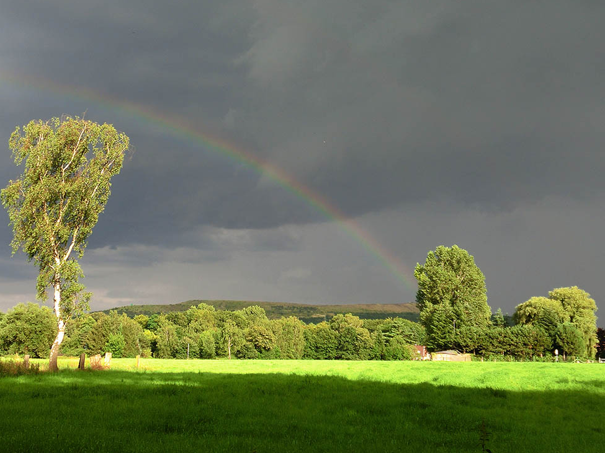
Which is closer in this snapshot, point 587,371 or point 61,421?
point 61,421

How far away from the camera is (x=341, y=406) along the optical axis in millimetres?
17070

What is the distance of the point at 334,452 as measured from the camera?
32.3 feet

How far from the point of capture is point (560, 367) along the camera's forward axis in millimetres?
40207

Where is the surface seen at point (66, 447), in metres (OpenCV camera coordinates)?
(-5.04, 4.73, 9.41)

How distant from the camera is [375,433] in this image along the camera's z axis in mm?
12266

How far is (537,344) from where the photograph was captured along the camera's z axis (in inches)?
3093

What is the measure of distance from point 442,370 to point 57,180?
37.4 metres

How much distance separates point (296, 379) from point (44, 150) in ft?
98.1

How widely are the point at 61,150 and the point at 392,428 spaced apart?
38.5 meters

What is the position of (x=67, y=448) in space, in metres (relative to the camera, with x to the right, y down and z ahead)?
(-4.97, 4.71, 9.32)

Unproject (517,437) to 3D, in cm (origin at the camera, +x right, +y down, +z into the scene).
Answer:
(592, 584, 1224)

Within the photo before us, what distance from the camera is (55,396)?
1804cm

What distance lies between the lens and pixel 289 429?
1244 cm

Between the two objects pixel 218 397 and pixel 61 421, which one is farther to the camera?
pixel 218 397

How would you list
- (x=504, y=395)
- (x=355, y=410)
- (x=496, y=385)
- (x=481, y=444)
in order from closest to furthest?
(x=481, y=444) < (x=355, y=410) < (x=504, y=395) < (x=496, y=385)

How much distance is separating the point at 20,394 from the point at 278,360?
48.1m

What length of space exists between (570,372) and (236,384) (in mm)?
25887

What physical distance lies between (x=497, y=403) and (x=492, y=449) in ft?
29.5

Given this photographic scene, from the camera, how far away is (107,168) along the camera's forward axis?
4274 centimetres

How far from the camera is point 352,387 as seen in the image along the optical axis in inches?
903

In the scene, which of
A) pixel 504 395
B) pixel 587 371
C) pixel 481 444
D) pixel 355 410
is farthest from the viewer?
pixel 587 371

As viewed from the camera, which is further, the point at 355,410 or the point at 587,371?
the point at 587,371
